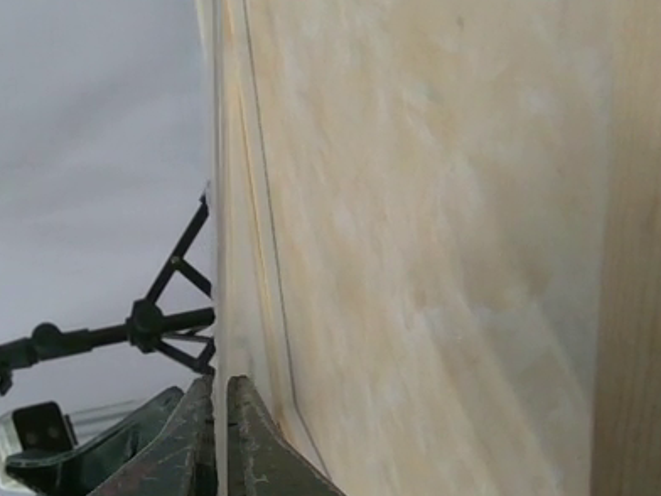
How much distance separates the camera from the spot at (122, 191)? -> The spot at (122, 191) appears at a camera distance of 682 millimetres.
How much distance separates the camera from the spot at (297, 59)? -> The spot at (297, 59) appears at a camera distance of 261 millimetres.
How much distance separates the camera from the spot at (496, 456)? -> The spot at (496, 456) appears at a camera distance of 153 millimetres.
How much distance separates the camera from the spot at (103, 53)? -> The spot at (103, 53) appears at a camera distance of 548 millimetres.
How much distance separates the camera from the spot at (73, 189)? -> The spot at (73, 189) appears at a camera distance of 665 millimetres.
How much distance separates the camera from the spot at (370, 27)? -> The spot at (370, 27) appears at a camera distance of 183 millimetres.
